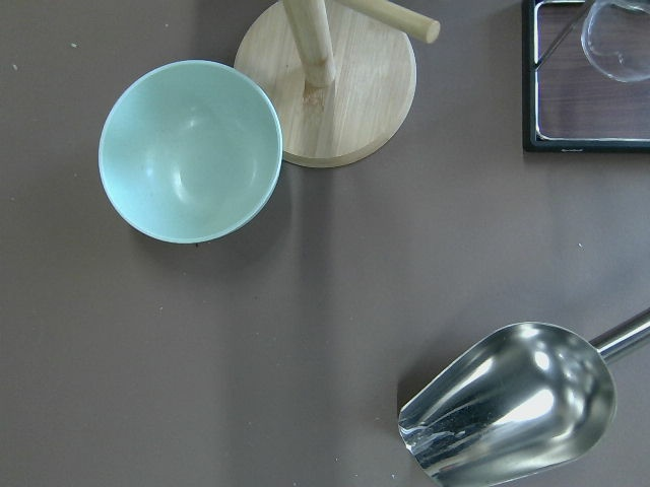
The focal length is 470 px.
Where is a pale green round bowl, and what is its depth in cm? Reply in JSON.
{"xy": [192, 149], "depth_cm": 38.1}
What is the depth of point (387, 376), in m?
0.361
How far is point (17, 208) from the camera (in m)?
0.401
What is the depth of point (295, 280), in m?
0.375
